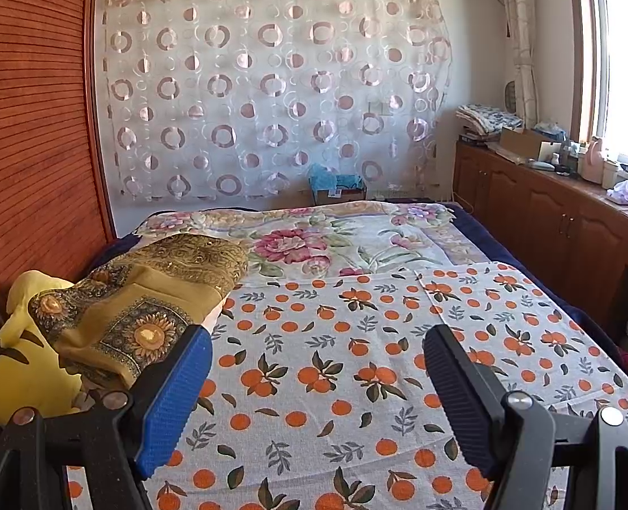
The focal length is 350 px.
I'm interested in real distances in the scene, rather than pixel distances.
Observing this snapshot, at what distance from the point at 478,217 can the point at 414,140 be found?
651mm

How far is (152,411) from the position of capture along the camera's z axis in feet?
0.24

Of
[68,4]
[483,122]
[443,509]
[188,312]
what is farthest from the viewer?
[483,122]

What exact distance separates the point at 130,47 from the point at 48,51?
1183mm

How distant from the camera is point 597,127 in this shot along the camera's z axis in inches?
55.90

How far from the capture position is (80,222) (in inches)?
38.57

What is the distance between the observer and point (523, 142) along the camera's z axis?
162.1 cm

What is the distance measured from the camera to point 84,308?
1.020ft

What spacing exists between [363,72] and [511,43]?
1078mm

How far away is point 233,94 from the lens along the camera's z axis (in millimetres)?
1863

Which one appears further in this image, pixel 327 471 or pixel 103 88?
pixel 103 88

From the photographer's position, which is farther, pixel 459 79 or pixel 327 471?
pixel 459 79

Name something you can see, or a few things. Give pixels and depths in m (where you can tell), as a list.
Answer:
- yellow plush (21, 372)
- folded gold sunflower-patterned blanket (145, 305): 0.333 m
- floral bedspread (326, 242): 1.256 m

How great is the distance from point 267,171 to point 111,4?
1529mm

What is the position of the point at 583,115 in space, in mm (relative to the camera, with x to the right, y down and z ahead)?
(1546, -788, 1447)

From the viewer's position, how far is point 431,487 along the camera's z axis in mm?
238

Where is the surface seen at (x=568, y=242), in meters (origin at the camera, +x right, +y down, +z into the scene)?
(1.185, -0.047, 1.315)

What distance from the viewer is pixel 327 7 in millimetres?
1702
